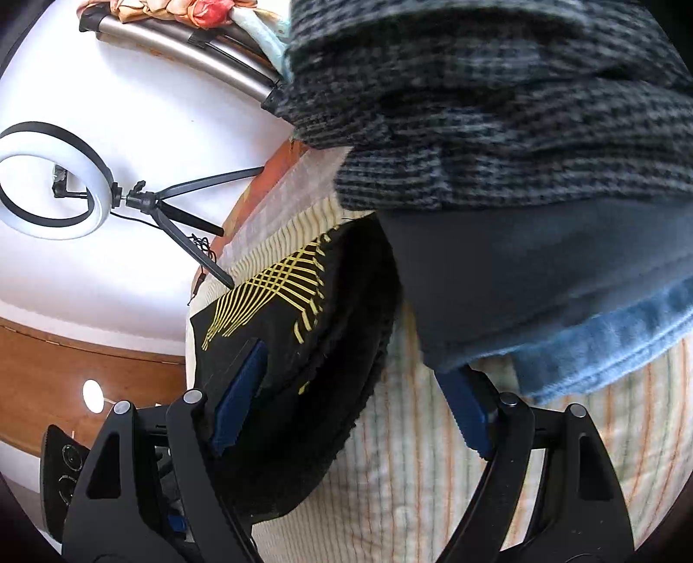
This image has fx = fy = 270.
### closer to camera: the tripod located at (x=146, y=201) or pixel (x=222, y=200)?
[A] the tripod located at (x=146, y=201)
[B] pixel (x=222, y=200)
[A] the tripod located at (x=146, y=201)

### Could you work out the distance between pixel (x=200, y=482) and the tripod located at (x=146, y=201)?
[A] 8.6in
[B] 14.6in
[B] 14.6in

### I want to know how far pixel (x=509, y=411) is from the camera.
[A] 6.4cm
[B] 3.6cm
[A] 6.4cm

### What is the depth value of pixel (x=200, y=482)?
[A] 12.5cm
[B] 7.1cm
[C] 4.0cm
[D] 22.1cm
[C] 4.0cm

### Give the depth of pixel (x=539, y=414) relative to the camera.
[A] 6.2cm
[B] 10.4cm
[A] 6.2cm

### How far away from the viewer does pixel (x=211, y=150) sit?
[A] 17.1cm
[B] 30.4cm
[B] 30.4cm

